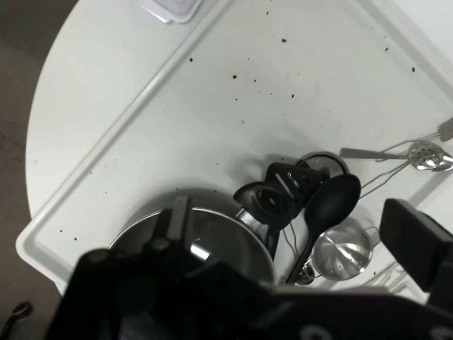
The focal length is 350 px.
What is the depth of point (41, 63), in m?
1.23
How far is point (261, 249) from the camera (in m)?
0.49
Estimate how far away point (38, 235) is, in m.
0.57
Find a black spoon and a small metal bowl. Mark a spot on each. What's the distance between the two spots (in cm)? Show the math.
Black spoon: at (333, 200), depth: about 51.5 cm
Small metal bowl: at (342, 252), depth: about 55.2 cm
Gap in the image plane: about 9.0 cm
Depth gap = 55.2 - 51.5 = 3.7 cm
Distance = sqrt(gap in the image plane^2 + depth gap^2) = sqrt(9.0^2 + 3.7^2) = 9.7 cm
